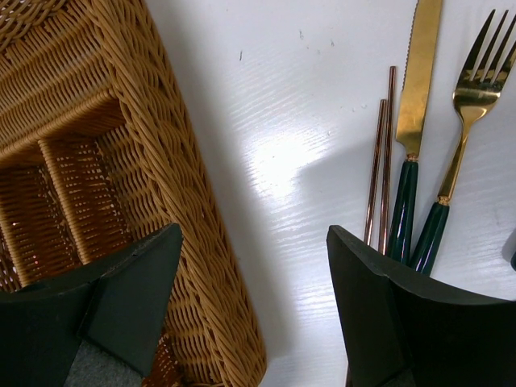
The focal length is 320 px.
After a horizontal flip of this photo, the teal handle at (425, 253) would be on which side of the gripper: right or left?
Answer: Left.
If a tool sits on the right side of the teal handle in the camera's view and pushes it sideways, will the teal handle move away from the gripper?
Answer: No.
